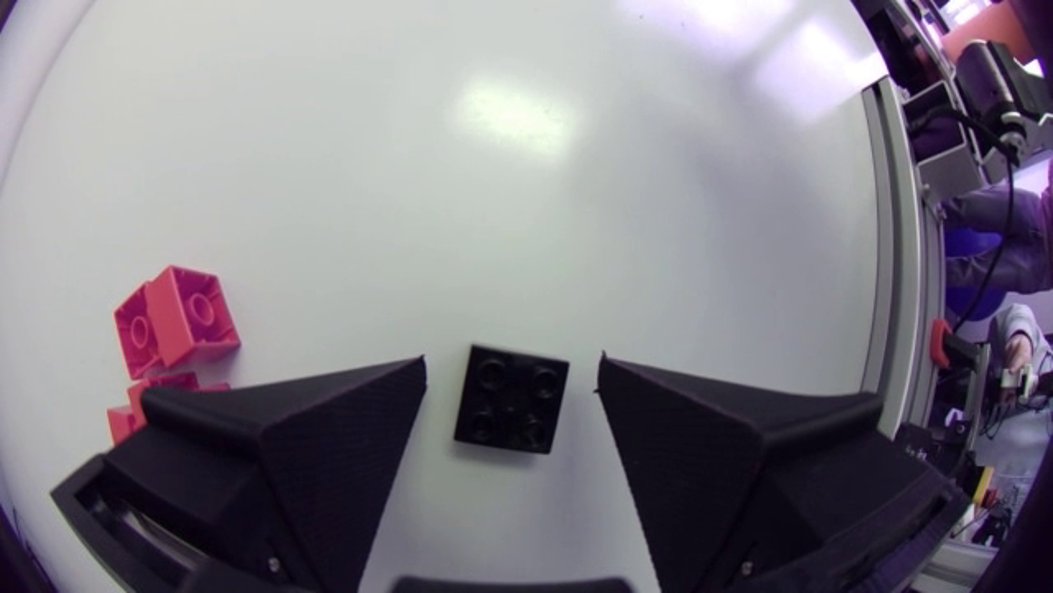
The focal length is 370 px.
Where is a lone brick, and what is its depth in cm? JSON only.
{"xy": [512, 399], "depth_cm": 10.9}
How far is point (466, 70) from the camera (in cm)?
14.3
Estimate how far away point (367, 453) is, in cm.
8.0
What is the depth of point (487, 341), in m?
0.13
